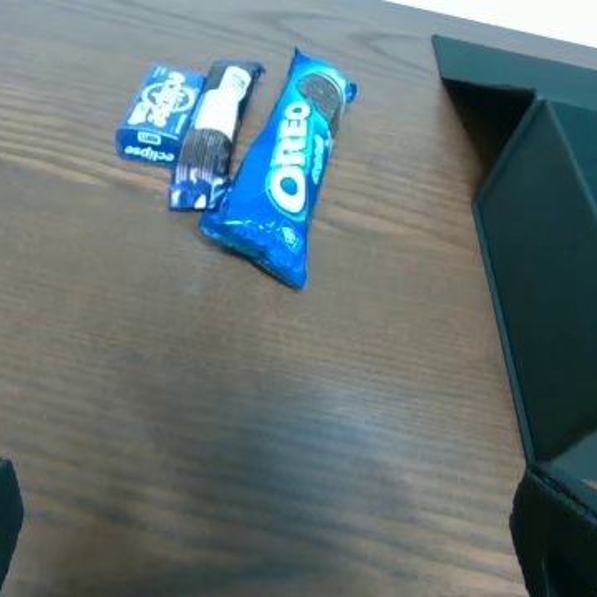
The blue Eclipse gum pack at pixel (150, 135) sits 307 millimeters from the camera.
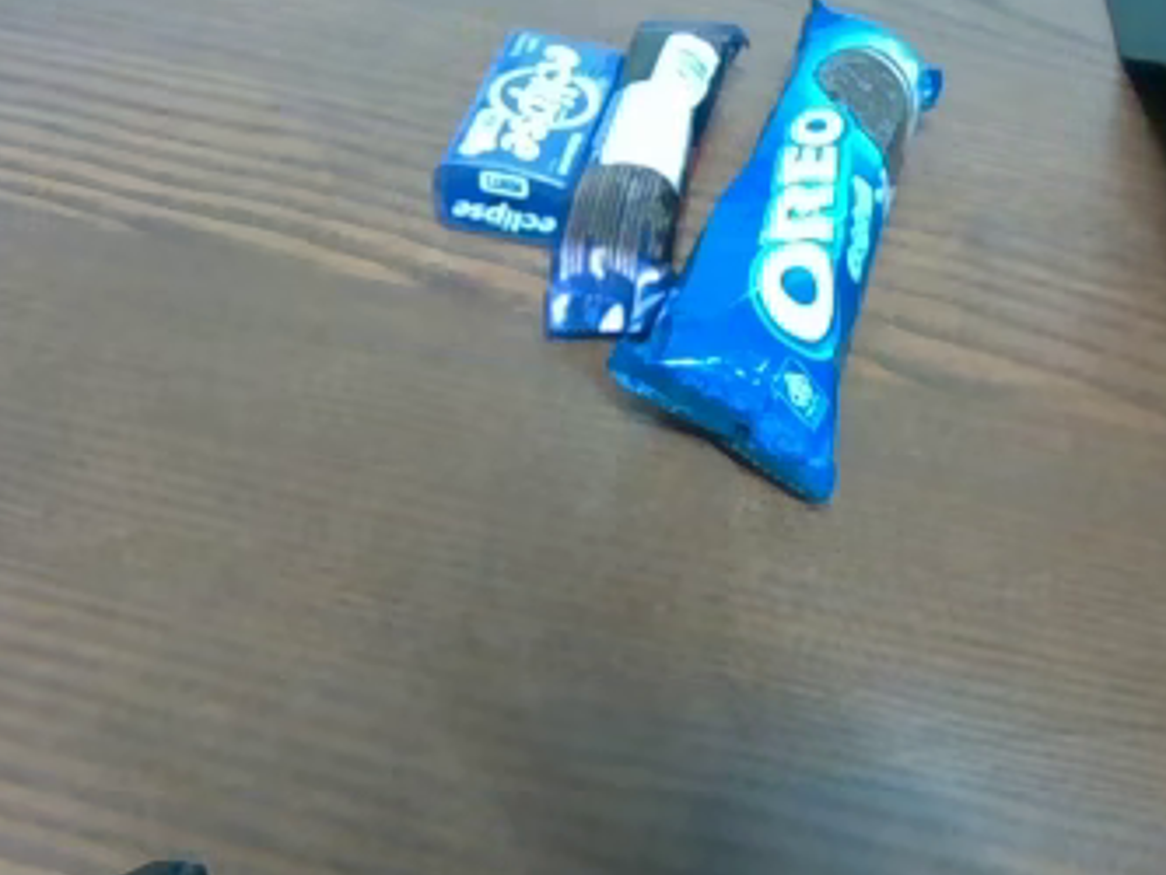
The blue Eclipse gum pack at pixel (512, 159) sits 309 millimeters from the camera.
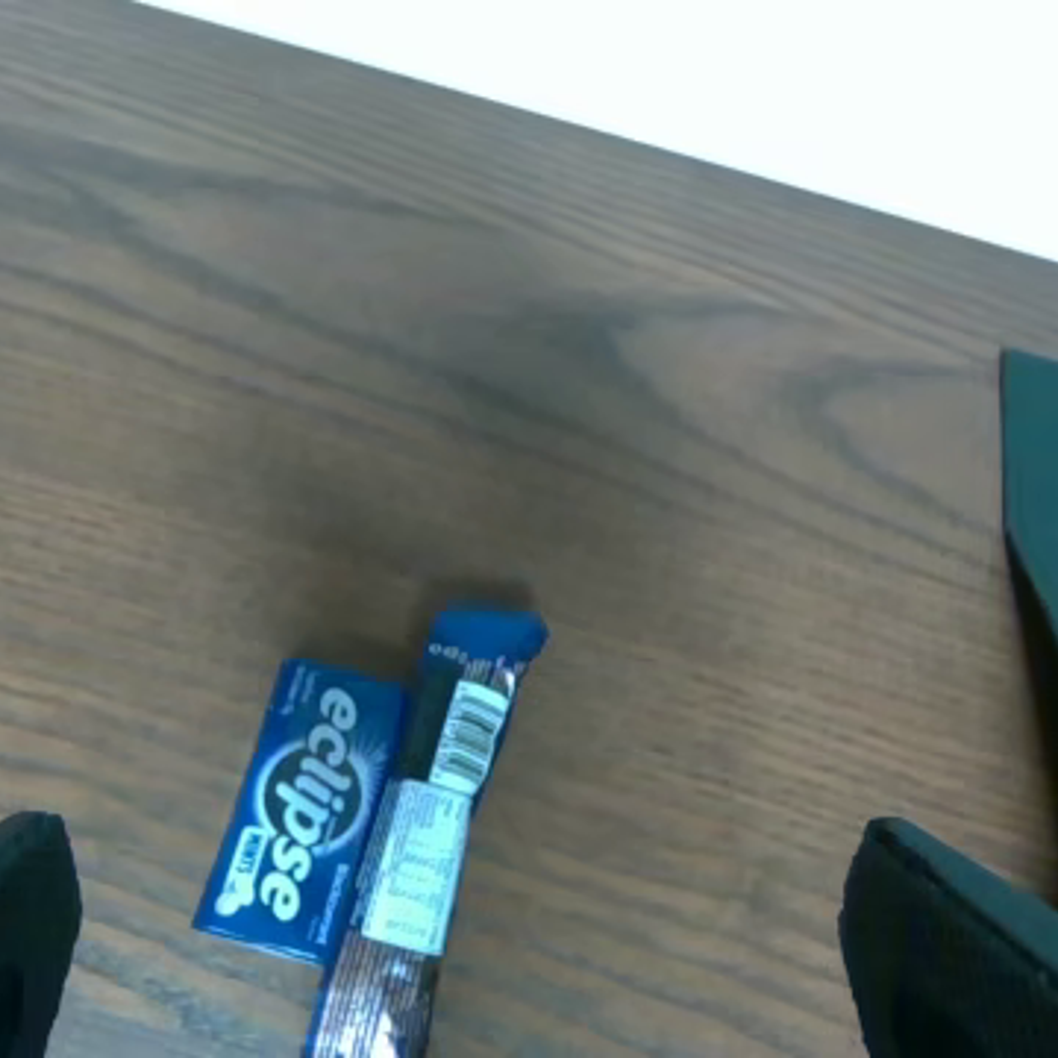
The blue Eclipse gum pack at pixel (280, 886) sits 250 millimeters from the camera.
